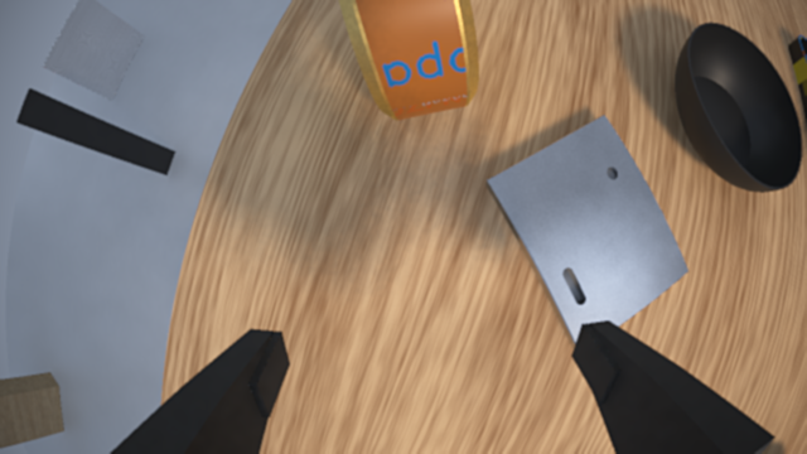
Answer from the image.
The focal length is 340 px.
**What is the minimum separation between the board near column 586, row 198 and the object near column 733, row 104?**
33 mm

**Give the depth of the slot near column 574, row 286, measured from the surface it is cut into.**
7 mm

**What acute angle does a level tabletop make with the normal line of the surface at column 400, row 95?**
8 degrees

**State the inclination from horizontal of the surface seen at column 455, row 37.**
57 degrees

